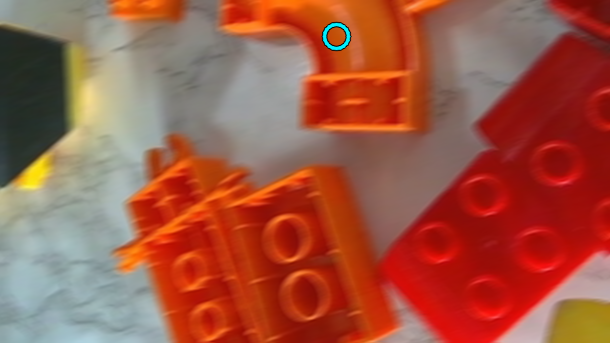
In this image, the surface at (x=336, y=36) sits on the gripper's right.
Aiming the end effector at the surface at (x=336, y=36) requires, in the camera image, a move up.
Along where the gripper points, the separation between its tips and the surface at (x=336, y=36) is 10 centimetres.
